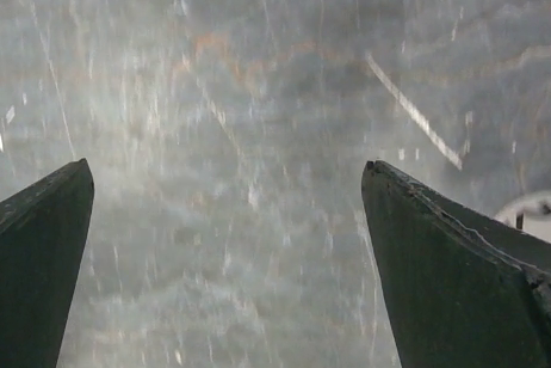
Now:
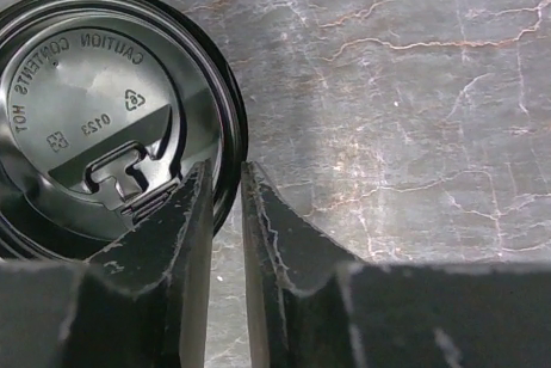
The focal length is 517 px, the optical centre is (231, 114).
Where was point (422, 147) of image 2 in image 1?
out of view
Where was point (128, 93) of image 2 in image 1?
out of view
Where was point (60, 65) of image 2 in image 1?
out of view
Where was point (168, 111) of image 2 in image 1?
out of view
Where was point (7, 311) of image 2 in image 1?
on the gripper
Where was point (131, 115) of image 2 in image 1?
out of view
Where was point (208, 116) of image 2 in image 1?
out of view
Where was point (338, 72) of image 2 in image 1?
out of view
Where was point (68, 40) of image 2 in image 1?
out of view
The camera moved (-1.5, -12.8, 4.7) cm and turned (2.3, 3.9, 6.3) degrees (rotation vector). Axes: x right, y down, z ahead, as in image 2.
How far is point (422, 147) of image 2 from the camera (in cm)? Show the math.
Same point in image 1: out of view, so can't triangulate
Depth by eye ≈ 18.2 cm
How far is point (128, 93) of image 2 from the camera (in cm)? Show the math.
Same point in image 1: out of view, so can't triangulate
Depth by eye ≈ 15.7 cm
